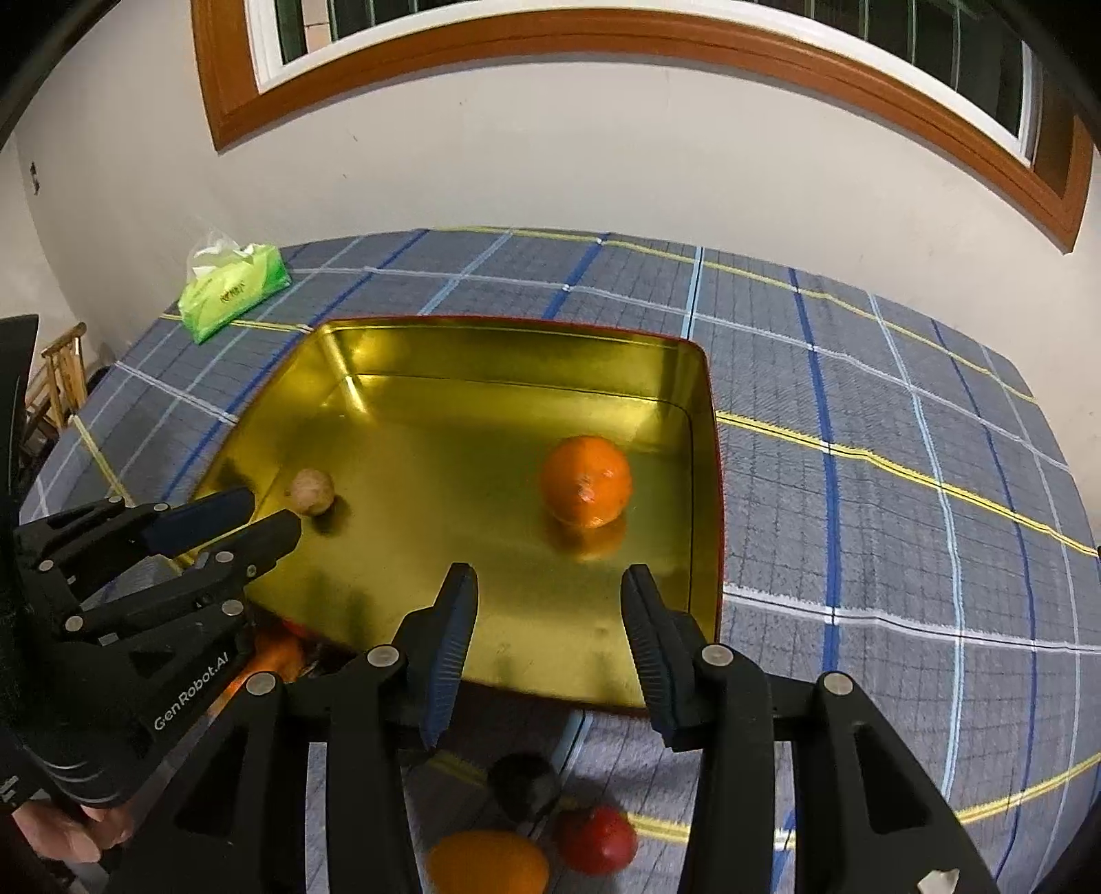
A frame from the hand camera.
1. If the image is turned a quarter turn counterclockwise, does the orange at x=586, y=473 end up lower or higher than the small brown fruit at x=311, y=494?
higher
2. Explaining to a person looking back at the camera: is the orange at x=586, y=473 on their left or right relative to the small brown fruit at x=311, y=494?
left
